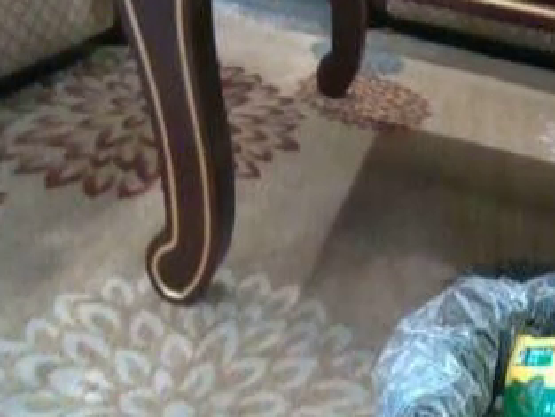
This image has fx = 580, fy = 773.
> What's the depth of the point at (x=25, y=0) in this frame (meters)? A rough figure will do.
1.16 m
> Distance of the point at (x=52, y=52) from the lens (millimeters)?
1256 mm
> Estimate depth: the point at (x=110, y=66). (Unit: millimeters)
1346 mm
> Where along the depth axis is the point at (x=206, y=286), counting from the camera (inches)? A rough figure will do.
29 in
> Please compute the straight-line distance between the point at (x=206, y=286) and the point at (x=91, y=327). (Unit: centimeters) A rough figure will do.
14 cm
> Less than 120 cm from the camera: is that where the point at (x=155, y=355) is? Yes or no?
yes
